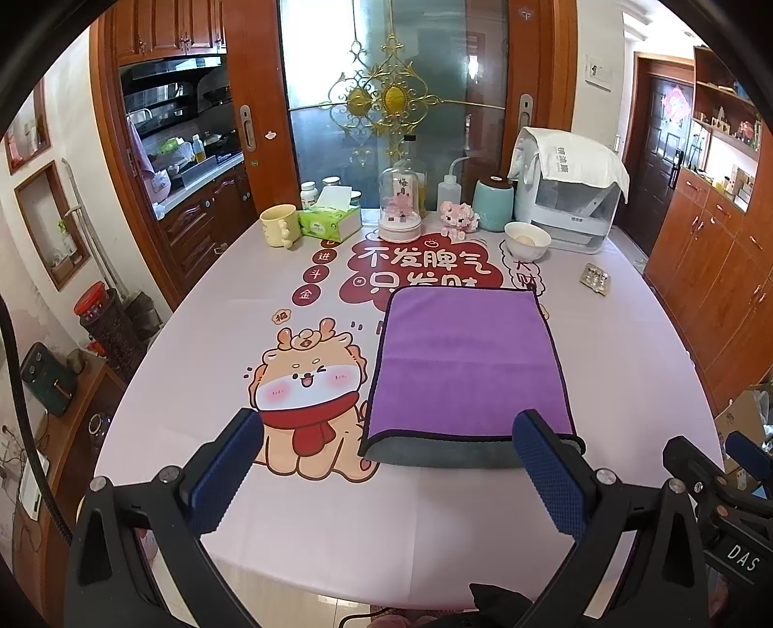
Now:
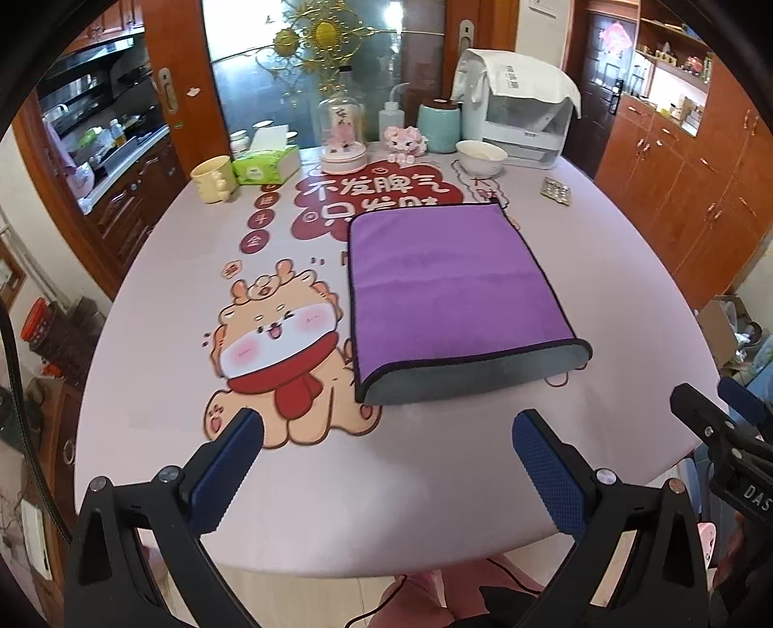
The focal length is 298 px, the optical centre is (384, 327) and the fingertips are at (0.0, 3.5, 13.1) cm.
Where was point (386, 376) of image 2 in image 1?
[387, 439]
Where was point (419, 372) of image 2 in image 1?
[417, 442]
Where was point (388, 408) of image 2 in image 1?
[384, 466]
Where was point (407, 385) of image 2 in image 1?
[405, 451]
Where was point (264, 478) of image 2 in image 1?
[267, 497]
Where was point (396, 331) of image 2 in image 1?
[407, 402]
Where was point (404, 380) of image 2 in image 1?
[402, 446]
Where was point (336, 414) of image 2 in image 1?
[340, 460]
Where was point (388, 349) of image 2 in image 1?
[395, 417]
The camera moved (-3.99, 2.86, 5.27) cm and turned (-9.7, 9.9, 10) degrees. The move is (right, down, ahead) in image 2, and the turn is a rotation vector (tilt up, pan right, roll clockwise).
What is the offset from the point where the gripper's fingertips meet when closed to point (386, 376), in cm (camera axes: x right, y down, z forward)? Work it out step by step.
In image 1: (387, 439)
Lens distortion: small
With the camera's turn undone = (387, 439) rotated by (9.7, -9.9, -10) degrees = (351, 387)
Parallax in x = 351 - 386 = -35 px
Pixels from centre = 351 - 384 = -33 px
Depth = (focal length * move right - pixels from centre * move ahead) / parallax = (298 * (-3.99) - (-33) * 5.27) / (-35) = (-1189.02 - (-173.91)) / (-35) = -1015.11 / (-35) = 29.0 cm
Right of the camera = (x - centre x) * depth / focal length = (386 - 384) * 29.0 / 298 = 0.2 cm
Down from the camera = (y - centre y) * depth / focal length = (376 - 327) * 29.0 / 298 = 4.8 cm
Offset = (right, down, depth) - fingertips = (0.2, 4.8, 29.0) - (0.0, 3.5, 13.1) = (0.2, 1.3, 15.9) cm
Between the fingers? no
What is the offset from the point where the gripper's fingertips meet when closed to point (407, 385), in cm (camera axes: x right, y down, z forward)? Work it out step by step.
In image 1: (405, 451)
Lens distortion: small
With the camera's turn undone = (405, 451) rotated by (9.7, -9.9, -10) degrees = (370, 394)
Parallax in x = 370 - 407 = -37 px
Pixels from centre = 370 - 384 = -14 px
Depth = (focal length * move right - pixels from centre * move ahead) / parallax = (298 * (-3.99) - (-14) * 5.27) / (-37) = (-1189.02 - (-73.78)) / (-37) = -1115.24 / (-37) = 30.1 cm
Right of the camera = (x - centre x) * depth / focal length = (407 - 384) * 30.1 / 298 = 2.3 cm
Down from the camera = (y - centre y) * depth / focal length = (385 - 327) * 30.1 / 298 = 5.9 cm
Offset = (right, down, depth) - fingertips = (2.3, 5.9, 30.1) - (0.0, 3.5, 13.1) = (2.3, 2.4, 17.0) cm
Between the fingers? no
